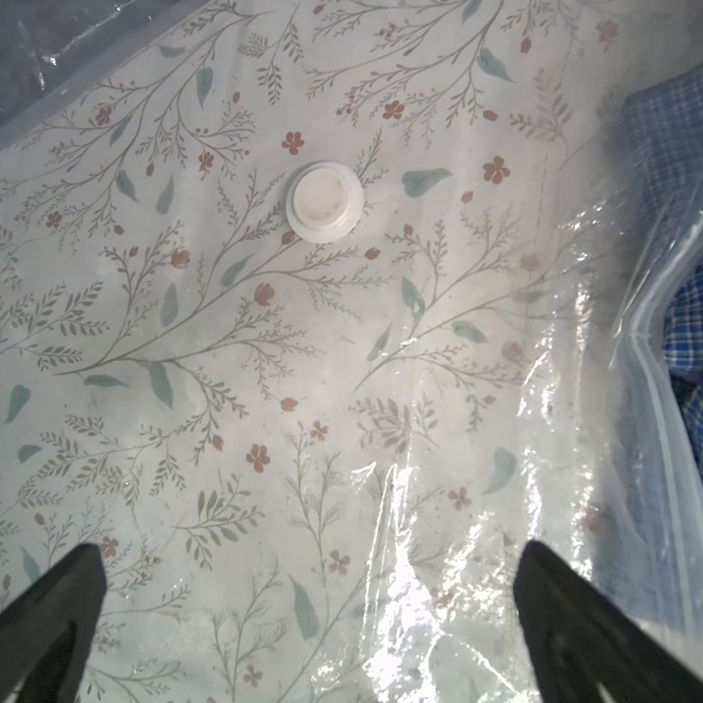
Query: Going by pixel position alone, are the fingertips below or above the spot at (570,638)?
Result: The fingertips appear above the spot at (570,638) in the 2D image.
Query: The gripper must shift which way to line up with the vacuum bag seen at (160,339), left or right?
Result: I'm going with left.
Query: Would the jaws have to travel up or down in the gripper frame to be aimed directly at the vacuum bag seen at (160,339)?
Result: To aim directly at the vacuum bag seen at (160,339), the end effector must shift, in its own frame, down.
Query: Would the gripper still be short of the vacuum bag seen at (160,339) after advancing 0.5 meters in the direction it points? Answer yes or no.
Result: no
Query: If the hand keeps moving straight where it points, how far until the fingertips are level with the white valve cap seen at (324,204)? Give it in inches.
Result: 9.5 inches more.
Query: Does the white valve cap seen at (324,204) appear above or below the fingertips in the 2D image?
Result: The white valve cap seen at (324,204) appears above the fingertips in the 2D image.
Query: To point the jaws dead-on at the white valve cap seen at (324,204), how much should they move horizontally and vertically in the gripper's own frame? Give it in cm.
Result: Move 1.3 centimeters to the right and 2.3 centimeters up.
